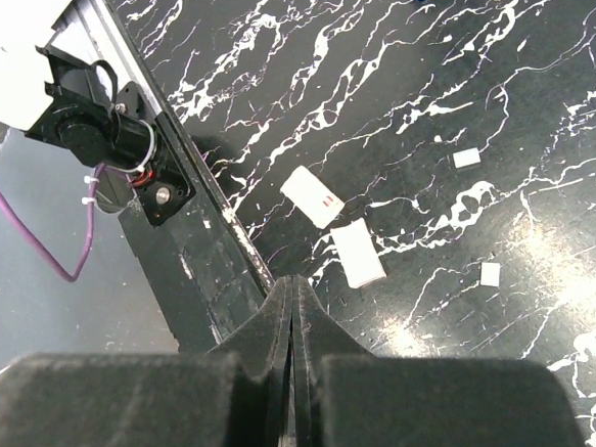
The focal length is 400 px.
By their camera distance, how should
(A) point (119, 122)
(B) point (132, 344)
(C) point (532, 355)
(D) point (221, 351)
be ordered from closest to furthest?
(D) point (221, 351) → (C) point (532, 355) → (A) point (119, 122) → (B) point (132, 344)

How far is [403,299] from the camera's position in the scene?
0.33 meters

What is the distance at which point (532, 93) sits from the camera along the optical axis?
313mm

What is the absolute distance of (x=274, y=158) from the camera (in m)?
0.41

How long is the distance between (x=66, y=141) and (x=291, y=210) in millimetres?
225

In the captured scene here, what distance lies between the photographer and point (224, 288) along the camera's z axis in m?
0.42

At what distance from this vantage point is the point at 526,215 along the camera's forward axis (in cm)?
30.1

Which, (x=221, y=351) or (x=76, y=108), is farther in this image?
(x=76, y=108)

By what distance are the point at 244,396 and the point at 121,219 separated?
50.9 centimetres

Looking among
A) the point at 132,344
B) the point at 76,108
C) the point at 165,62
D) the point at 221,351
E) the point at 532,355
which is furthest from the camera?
the point at 165,62

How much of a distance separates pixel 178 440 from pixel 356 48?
0.41 meters

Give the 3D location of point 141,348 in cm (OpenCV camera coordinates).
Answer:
(-17.9, 14.2, 45.2)

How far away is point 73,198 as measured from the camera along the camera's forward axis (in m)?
0.55

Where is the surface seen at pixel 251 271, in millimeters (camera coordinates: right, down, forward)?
(-47, 49, 405)

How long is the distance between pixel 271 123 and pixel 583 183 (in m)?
0.28

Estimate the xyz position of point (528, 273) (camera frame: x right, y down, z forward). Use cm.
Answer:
(17.0, 3.7, 29.4)

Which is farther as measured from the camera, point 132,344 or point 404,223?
point 132,344

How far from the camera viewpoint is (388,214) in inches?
13.72

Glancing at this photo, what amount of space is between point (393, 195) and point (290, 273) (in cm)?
11.9

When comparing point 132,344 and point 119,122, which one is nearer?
point 119,122

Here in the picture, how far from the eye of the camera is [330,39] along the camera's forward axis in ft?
1.33

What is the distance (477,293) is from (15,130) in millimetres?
723

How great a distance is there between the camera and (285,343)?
86 mm
